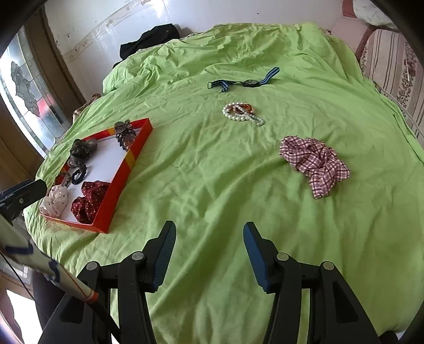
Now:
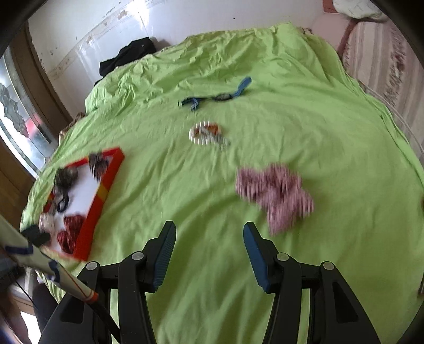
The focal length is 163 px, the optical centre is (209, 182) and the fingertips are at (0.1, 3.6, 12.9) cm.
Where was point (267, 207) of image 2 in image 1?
[309, 173]
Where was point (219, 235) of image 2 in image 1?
[266, 198]
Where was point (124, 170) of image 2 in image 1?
[153, 142]
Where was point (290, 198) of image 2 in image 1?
[330, 167]
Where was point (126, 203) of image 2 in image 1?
[157, 171]
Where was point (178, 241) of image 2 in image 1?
[224, 203]
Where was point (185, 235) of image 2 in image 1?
[232, 196]
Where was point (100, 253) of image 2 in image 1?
[126, 220]
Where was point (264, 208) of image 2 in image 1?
[306, 174]
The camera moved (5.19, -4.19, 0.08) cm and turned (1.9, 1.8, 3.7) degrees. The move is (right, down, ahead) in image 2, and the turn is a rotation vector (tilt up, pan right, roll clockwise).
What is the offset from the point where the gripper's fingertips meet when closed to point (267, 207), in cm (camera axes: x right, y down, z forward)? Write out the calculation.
Same point in image 1: (309, 173)
Lens distortion: too large to triangulate
Depth ≈ 17.7 cm
Right of the camera ≈ 6.7 cm
Down from the camera ≈ 2.9 cm
From the fingertips = (right, down, depth) - fingertips = (6.7, 2.9, 17.7) - (0.1, 3.6, 12.9) = (6.6, -0.7, 4.8) cm
If I closed now, would that point be between the fingertips? no
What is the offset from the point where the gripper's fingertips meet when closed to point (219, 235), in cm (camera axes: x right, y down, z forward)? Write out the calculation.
Same point in image 1: (266, 198)
Lens distortion: small
Without the rotation = (266, 198) rotated by (-1.9, -1.8, -3.7) degrees = (262, 200)
Shift in x = 262 - 219 = 43 px
Pixels from centre = 262 - 209 = 53 px
Depth = (focal length × move right - pixels from centre × move ahead) / shift = (163 × 5.19 - 53 × 0.08) / 43 = (845.97 - 4.24) / 43 = 841.73 / 43 = 19.6 cm
Right of the camera ≈ 1.3 cm
Down from the camera ≈ 6.7 cm
From the fingertips = (right, down, depth) - fingertips = (1.3, 6.7, 19.6) - (0.1, 3.6, 12.9) = (1.2, 3.1, 6.7) cm
If I closed now, would that point be between the fingertips? no
